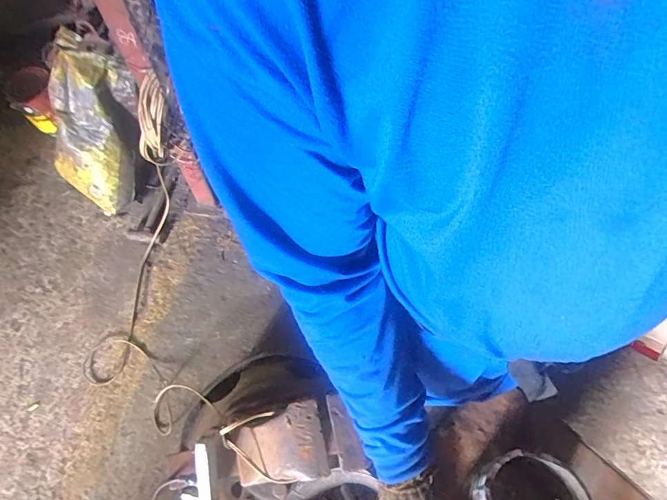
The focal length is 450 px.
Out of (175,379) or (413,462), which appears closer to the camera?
(413,462)

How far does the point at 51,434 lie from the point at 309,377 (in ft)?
2.753

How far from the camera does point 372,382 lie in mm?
426

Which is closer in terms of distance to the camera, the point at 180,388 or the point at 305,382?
the point at 305,382

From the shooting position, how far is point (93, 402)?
1364 millimetres

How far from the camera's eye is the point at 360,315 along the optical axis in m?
0.415

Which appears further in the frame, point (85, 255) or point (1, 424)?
point (85, 255)

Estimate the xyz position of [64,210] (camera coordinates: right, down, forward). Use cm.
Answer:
(-110.0, -15.8, 178.8)

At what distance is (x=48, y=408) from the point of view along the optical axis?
1353mm

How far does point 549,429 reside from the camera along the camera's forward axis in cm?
101.8

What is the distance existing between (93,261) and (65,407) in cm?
53.4

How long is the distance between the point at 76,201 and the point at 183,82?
1785mm

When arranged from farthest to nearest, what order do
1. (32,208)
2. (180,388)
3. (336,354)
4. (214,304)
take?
(32,208), (214,304), (180,388), (336,354)

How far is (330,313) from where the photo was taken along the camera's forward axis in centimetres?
40.7

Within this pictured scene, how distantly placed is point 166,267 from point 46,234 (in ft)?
1.883

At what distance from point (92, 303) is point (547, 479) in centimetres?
145.3

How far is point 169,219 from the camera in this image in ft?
5.322

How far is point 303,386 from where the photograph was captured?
1.186 meters

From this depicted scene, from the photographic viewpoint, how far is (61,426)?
4.347 ft

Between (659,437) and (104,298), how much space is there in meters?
1.823

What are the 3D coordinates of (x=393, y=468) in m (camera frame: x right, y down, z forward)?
(0.060, 0.221, 0.441)

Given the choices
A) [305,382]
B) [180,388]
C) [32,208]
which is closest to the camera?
[305,382]

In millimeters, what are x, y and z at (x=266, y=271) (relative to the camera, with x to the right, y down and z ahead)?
(-62, 20, 407)
